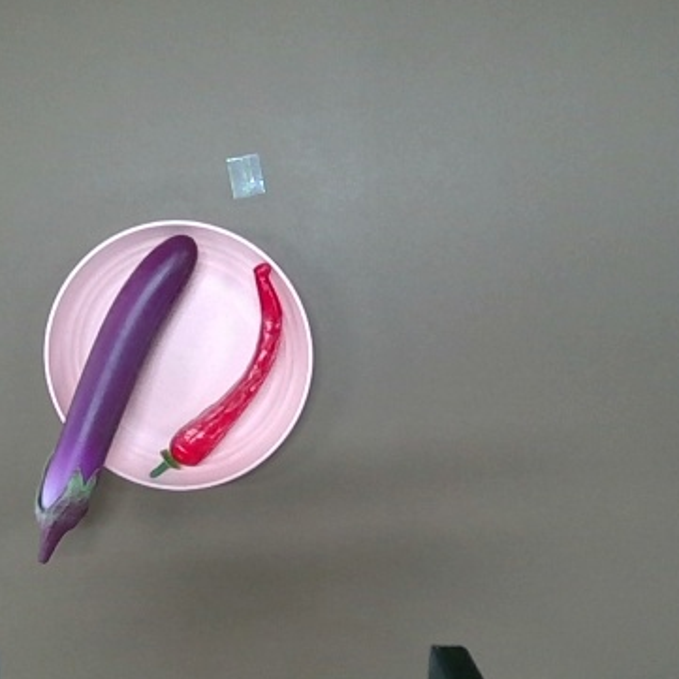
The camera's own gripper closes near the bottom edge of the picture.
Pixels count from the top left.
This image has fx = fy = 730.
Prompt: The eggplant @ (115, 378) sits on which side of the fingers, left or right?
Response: left

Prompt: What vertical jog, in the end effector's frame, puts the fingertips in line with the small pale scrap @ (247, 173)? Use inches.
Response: up: 7.3 in

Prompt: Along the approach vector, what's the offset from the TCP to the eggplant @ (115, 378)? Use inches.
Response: 13.9 in

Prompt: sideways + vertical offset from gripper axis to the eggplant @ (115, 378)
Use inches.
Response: left: 3.7 in, then up: 1.4 in

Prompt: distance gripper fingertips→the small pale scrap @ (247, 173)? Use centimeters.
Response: 43.8 cm

